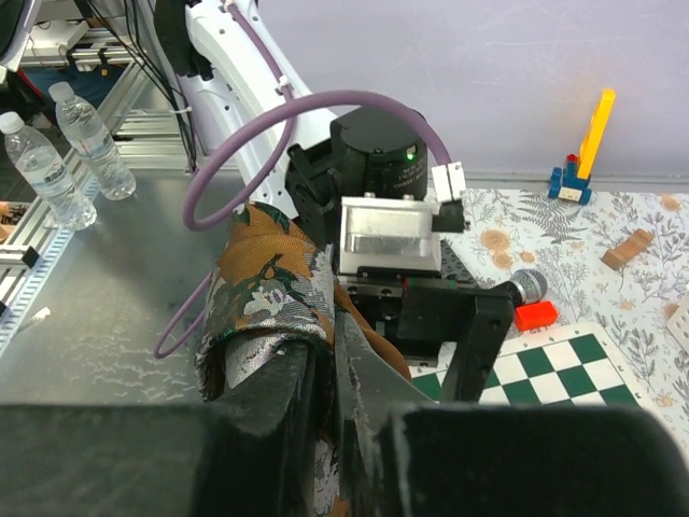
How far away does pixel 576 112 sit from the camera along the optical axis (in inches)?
31.05

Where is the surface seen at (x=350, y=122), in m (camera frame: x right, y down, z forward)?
(0.004, -0.090, 0.309)

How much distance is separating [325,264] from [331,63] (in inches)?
27.55

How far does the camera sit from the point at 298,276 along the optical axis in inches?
4.90

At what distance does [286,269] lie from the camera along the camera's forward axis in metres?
0.12

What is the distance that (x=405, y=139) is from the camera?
0.29m

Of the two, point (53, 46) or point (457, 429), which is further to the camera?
point (53, 46)

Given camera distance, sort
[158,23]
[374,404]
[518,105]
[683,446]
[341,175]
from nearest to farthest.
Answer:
1. [374,404]
2. [341,175]
3. [158,23]
4. [683,446]
5. [518,105]

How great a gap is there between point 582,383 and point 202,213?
2.118 feet

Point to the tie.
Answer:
(269, 280)

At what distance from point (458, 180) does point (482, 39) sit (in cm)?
58.1

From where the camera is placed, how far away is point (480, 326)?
26.4 centimetres

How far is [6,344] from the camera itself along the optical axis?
2.216 feet

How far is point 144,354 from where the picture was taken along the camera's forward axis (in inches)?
25.62

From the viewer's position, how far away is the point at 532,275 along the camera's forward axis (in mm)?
640

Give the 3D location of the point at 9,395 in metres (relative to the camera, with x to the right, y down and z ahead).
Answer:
(-0.464, 0.190, 0.621)

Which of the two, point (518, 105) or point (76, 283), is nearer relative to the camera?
point (76, 283)

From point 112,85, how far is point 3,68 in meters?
0.74
